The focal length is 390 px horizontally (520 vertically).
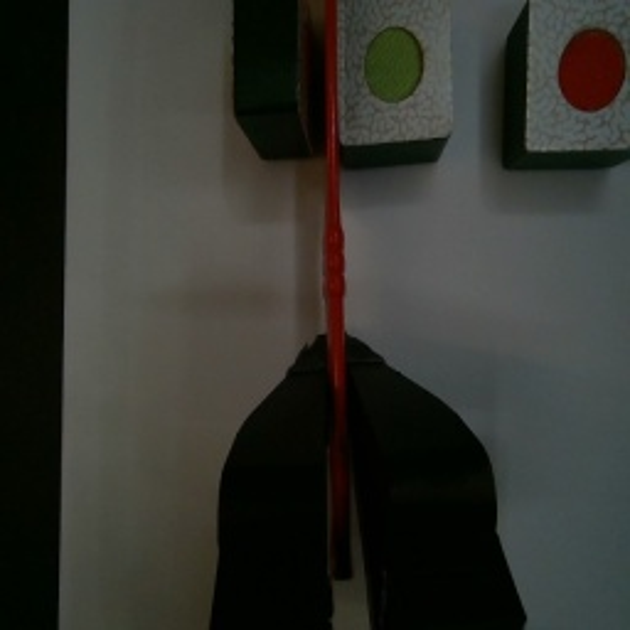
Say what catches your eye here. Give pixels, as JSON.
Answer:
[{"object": "red knife", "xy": [328, 222]}]

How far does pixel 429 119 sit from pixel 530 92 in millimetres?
31

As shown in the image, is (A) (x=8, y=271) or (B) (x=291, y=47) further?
(A) (x=8, y=271)

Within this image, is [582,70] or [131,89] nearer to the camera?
[582,70]

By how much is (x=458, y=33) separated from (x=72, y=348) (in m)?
0.17

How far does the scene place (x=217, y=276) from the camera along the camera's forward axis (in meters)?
0.15

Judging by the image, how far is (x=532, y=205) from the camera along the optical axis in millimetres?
135

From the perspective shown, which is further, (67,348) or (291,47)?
(67,348)

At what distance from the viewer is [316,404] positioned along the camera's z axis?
0.306ft

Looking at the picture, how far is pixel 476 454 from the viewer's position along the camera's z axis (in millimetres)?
74

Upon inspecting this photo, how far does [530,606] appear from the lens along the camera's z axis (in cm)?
13.6

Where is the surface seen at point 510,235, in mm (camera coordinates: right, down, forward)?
(68, -21, 136)

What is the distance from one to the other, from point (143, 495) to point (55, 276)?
2.99 inches

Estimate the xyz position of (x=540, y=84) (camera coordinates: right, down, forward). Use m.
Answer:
(0.067, -0.052, 0.114)

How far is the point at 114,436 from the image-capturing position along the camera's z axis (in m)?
0.15

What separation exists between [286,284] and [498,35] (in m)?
0.10

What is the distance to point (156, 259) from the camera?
0.496 ft

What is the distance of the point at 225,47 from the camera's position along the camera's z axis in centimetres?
14.7
